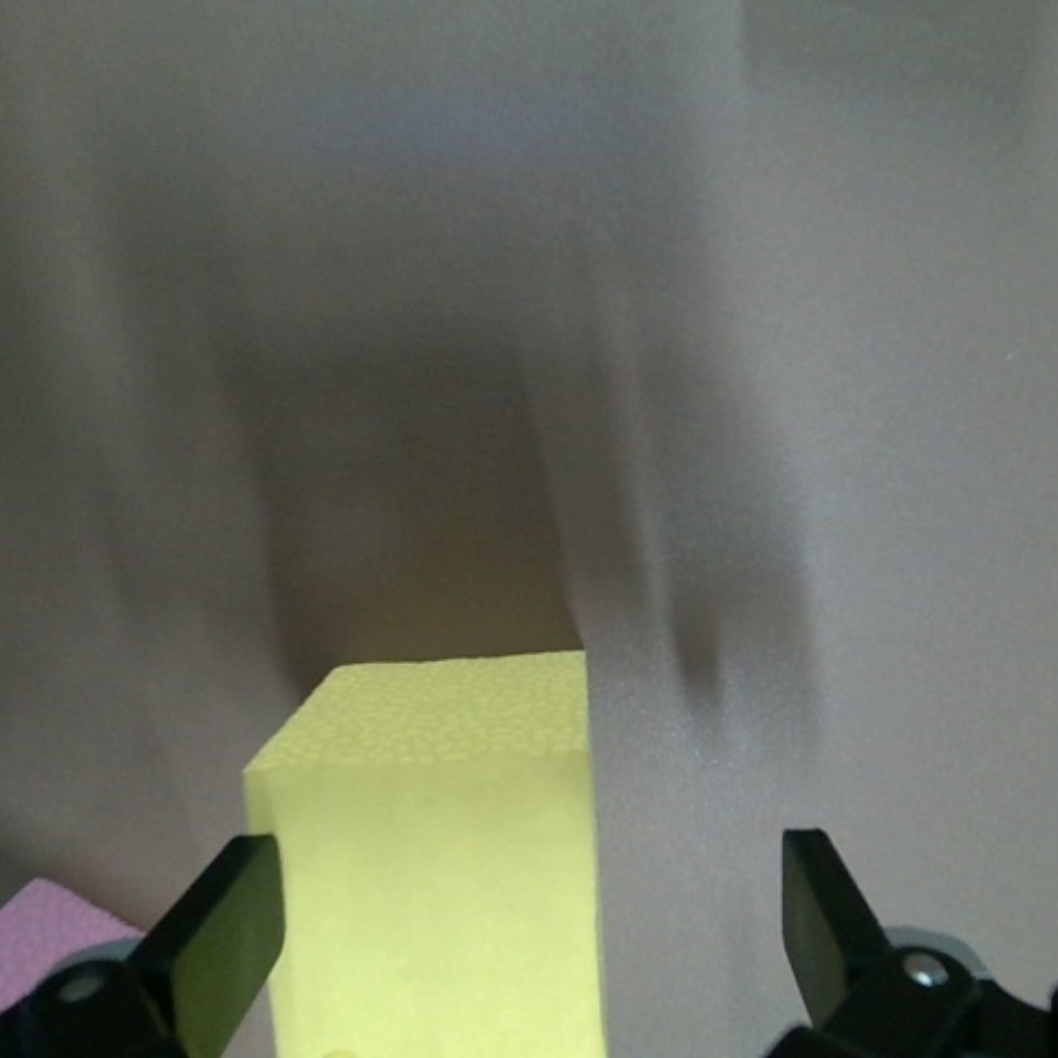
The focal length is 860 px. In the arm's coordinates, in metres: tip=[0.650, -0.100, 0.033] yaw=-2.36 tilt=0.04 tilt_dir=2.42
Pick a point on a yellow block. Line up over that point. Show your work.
Yellow block: at (428, 860)
Going straight down, the gripper lands at: (532, 842)
Offset right in the image ≈ -0.016 m
Offset up in the image ≈ 0.009 m, after correcting for the viewing angle (in raw pixels, the point is below the landing spot)
Image right, in the arm's axes = (cos(yaw), sin(yaw)) = (cos(-2.36), sin(-2.36)) = (-0.710, -0.704)
Image up, in the arm's axes = (-sin(yaw), cos(yaw)) = (0.704, -0.710)
Move = offset right × image right + offset up × image up = -0.016 × (-0.710, -0.704) + 0.009 × (0.704, -0.710) = (0.018, 0.005) m
New position = tip + move = (0.650, -0.100) + (0.018, 0.005) = (0.668, -0.095) m
Length of the move = √(0.018² + 0.005²) = 0.019 m
Lined up to begin with (within 0.02 m)? 0.019 < 0.02, so yes
